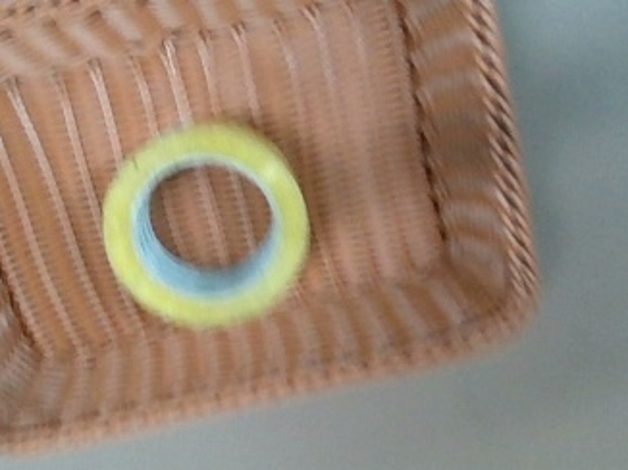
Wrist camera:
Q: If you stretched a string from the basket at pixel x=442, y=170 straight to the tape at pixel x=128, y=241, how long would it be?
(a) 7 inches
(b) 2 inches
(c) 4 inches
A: a
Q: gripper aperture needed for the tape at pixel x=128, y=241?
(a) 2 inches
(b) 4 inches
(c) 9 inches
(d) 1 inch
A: b
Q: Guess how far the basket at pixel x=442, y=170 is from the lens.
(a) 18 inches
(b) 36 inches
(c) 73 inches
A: a
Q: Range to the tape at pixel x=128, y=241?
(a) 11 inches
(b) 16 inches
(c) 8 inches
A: b
